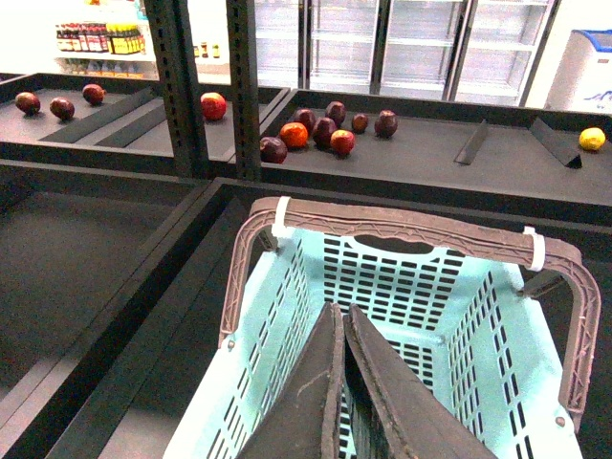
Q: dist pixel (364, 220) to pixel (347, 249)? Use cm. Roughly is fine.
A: 23
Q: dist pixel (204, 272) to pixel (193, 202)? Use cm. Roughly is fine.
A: 18
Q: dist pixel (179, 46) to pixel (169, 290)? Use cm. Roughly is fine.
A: 48
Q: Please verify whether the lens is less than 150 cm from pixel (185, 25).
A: Yes
